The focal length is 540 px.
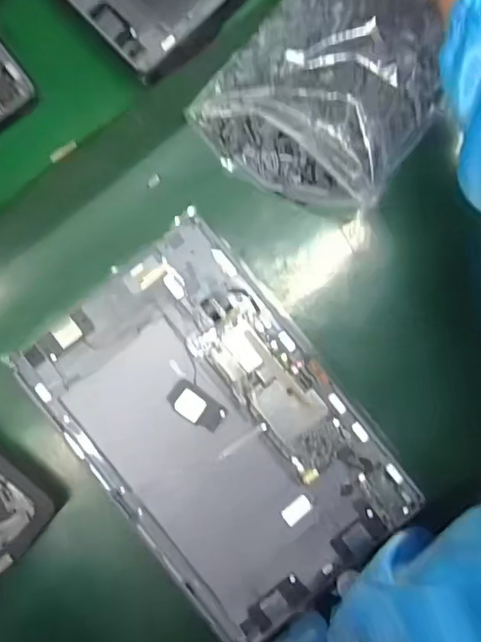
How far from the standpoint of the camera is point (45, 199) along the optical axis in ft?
1.33

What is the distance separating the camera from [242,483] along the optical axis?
370 millimetres

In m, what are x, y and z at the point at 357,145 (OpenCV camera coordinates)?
(0.084, -0.126, 0.388)

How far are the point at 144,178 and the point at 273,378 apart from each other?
17.6cm

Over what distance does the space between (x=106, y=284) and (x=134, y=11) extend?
20.1cm

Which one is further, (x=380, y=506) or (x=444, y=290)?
(x=444, y=290)

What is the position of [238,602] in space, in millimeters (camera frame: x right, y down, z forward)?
(-2, 191, 366)

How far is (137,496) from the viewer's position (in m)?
0.37

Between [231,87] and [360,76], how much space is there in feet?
0.31

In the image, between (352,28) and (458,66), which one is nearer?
(458,66)

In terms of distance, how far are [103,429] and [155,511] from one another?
6.6 cm

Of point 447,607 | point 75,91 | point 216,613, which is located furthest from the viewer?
point 75,91

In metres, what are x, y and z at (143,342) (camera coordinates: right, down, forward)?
(-0.067, 0.015, 0.370)

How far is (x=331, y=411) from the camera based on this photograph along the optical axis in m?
0.37

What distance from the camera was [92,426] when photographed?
368 mm

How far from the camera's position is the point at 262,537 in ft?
1.21

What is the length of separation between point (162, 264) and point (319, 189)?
5.00 inches

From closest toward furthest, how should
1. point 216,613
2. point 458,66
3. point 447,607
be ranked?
1. point 447,607
2. point 458,66
3. point 216,613

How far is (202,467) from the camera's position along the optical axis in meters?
0.37

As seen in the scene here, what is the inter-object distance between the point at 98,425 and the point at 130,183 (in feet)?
0.59

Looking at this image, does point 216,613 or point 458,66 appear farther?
point 216,613

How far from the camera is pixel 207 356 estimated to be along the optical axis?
0.37m

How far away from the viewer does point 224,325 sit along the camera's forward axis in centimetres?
37.3
